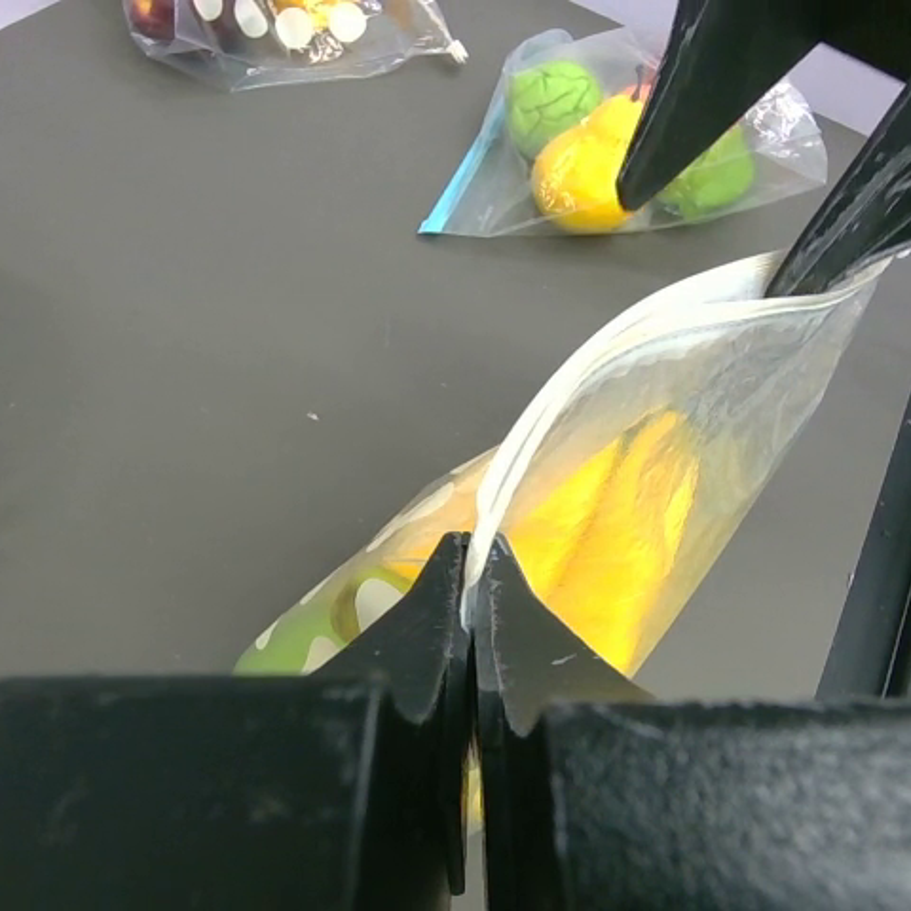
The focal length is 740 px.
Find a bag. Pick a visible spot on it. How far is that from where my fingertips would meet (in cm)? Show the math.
Where the fingertips would meet: pixel (473, 552), depth ≈ 14.9 cm
Bag: pixel (238, 46), depth ≈ 54.4 cm
Ahead = object depth - fingertip depth = 54.4 - 14.9 = 39.5 cm
Right of the fingertips ≈ -17.2 cm
Down from the fingertips ≈ -32.3 cm
Straight-line distance = √(ahead² + right² + down²) = √(39.5² + (-17.2)² + (-32.3)²) = 53.8 cm
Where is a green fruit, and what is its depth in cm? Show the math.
Location: (549, 99)
Edges: (508, 127), (583, 69)
Apparent size = √((583 - 508)² + (127 - 69)²) = 95 px
Physical size ≈ 6.4 cm
Distance from the camera = focal length · physical size / apparent size = 740 · 6.4 / 95 = 49.9 cm
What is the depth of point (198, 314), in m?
0.440
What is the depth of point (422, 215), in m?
0.509
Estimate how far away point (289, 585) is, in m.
0.362
